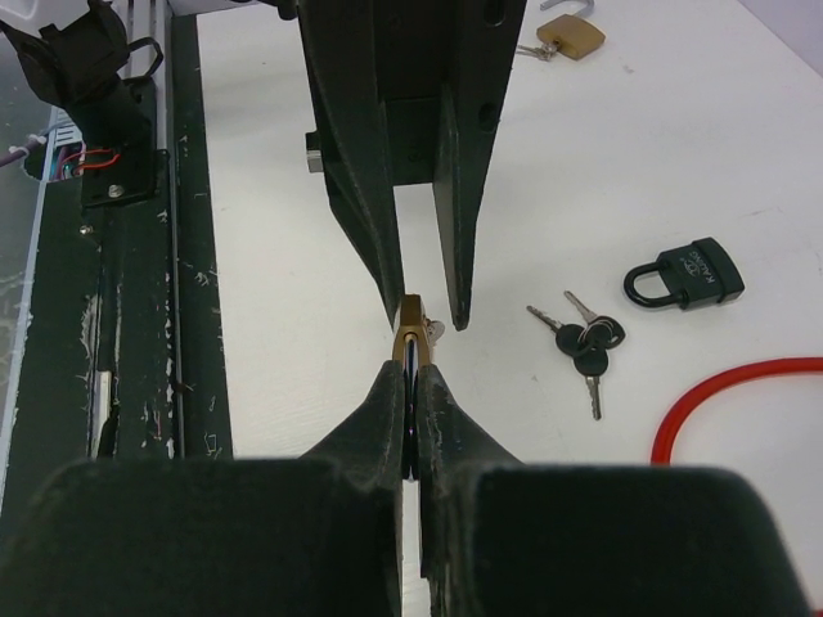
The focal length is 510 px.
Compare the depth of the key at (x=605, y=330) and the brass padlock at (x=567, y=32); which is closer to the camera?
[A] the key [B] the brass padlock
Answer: A
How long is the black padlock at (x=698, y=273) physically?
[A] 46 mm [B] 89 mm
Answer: B
